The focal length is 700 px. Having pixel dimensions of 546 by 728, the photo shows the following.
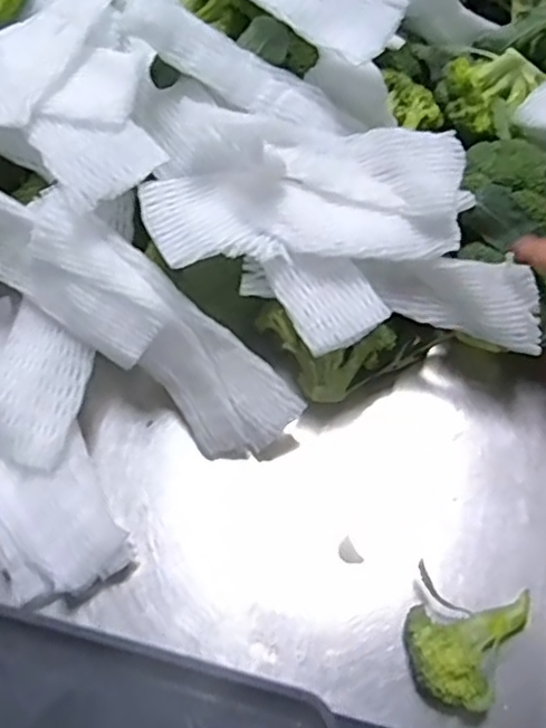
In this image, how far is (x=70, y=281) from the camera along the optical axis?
1.685ft

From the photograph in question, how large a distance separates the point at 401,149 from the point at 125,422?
1.030ft

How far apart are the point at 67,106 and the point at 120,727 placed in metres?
0.415

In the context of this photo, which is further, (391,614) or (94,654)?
(391,614)

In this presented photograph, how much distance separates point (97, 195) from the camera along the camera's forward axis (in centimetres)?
48.5

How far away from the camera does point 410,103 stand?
0.626 metres

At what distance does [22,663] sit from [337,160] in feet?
1.281

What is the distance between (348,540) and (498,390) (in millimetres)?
185

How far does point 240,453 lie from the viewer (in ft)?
1.899

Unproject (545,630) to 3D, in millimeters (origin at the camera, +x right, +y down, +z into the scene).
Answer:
(194, 187, 520)

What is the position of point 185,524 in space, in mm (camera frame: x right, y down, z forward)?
(-67, 121, 560)

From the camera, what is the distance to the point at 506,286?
511mm

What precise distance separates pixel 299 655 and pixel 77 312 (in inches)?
11.47

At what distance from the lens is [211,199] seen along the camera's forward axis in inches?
19.89

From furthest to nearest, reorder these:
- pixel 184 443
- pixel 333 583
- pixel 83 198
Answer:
pixel 184 443, pixel 333 583, pixel 83 198

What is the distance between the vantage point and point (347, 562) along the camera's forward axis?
0.540 m

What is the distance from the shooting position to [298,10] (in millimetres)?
502

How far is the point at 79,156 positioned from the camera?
0.501 meters

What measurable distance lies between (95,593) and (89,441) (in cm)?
11.5

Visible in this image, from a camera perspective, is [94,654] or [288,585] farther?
[288,585]

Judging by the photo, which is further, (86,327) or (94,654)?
(86,327)

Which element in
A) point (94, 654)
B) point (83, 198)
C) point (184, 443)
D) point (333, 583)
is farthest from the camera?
point (184, 443)

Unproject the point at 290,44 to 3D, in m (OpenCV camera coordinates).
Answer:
(0.014, -0.257, 0.537)
